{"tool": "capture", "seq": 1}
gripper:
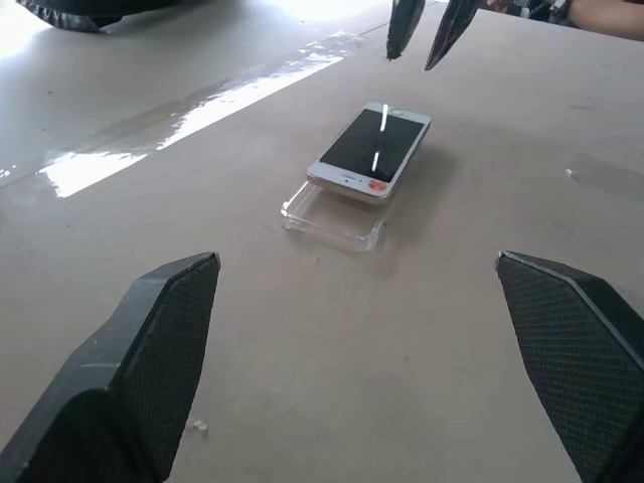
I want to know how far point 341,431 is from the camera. 14.1 cm.
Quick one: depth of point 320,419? 14.4 cm.
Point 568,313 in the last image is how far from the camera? 7.2 cm.
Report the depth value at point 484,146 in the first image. 30.8 cm.
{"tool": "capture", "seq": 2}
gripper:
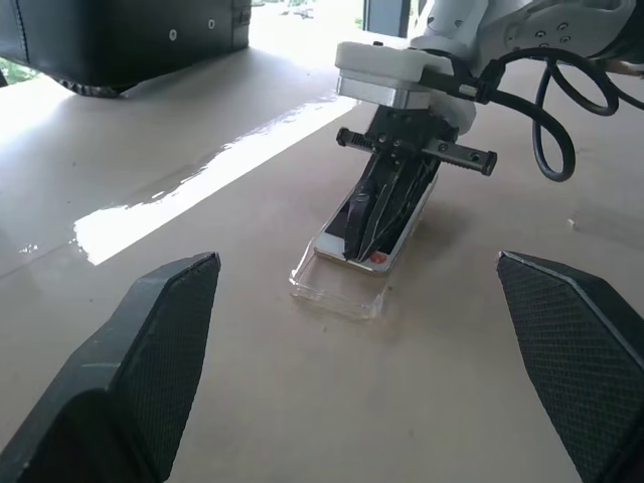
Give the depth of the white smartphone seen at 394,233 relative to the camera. 26.3 cm.
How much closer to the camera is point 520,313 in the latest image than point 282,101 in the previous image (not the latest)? 24.6 cm.
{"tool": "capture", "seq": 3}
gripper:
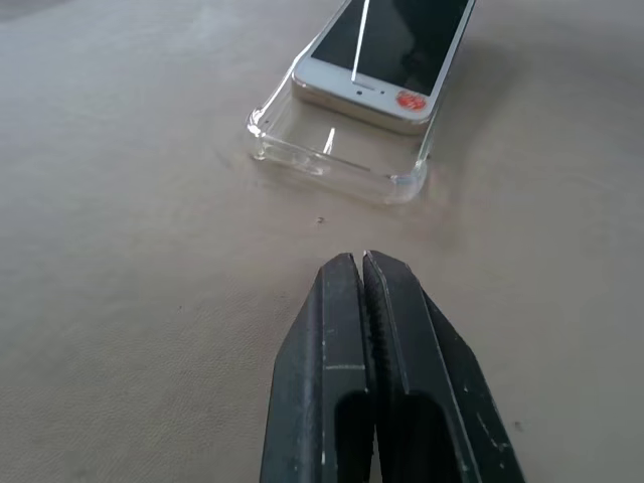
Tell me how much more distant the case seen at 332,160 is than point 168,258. 2.3 cm.
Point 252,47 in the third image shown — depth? 17.1 cm.
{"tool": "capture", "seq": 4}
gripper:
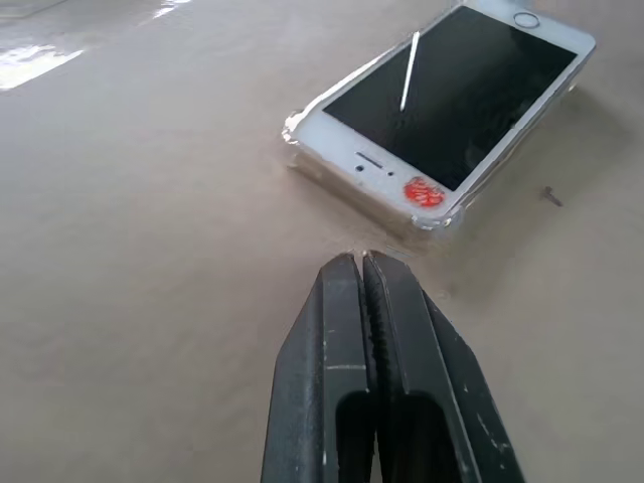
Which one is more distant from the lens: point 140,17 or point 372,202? Point 140,17.
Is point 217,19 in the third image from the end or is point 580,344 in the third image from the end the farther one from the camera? Point 217,19 in the third image from the end.
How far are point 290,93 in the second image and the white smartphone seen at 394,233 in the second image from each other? 28.9 cm.
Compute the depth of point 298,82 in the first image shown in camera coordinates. 36.9 cm.
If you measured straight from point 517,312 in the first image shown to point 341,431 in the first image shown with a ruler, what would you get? 8.1 cm.
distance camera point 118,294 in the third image 10.7 cm.
